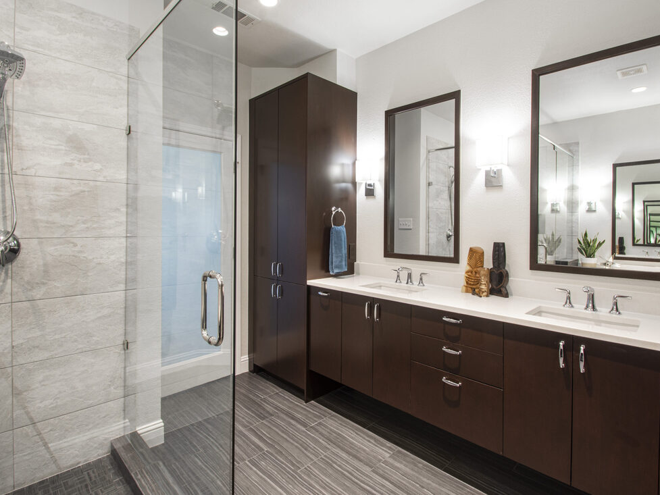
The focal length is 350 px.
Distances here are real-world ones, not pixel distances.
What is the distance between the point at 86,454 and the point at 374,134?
2.89 m

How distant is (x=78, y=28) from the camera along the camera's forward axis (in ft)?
6.03

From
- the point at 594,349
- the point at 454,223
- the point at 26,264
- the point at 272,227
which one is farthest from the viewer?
the point at 272,227

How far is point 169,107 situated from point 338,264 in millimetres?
1722

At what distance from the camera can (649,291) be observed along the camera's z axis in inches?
68.8

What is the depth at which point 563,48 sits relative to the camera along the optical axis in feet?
6.58

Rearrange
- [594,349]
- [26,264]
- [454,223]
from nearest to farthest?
[594,349] → [26,264] → [454,223]

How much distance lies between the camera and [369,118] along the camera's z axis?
301cm

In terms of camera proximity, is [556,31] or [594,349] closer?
[594,349]

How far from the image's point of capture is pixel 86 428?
194cm

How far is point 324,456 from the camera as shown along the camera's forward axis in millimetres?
2065

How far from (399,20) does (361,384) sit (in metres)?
2.63

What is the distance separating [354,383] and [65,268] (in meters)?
1.88

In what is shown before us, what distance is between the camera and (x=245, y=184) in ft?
10.8

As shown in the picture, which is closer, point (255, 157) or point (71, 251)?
point (71, 251)

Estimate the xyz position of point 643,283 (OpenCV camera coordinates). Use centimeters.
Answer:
(159, 19, 177)

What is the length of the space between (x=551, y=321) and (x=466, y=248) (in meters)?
0.93

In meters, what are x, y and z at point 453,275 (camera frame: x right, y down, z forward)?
(0.88, 0.20, 2.50)

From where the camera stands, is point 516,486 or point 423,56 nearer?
point 516,486

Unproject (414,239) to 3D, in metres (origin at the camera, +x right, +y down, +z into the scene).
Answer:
(0.66, -0.06, 2.75)

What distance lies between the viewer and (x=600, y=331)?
1437mm

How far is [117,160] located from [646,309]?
9.52 ft

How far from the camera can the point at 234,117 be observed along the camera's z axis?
128cm
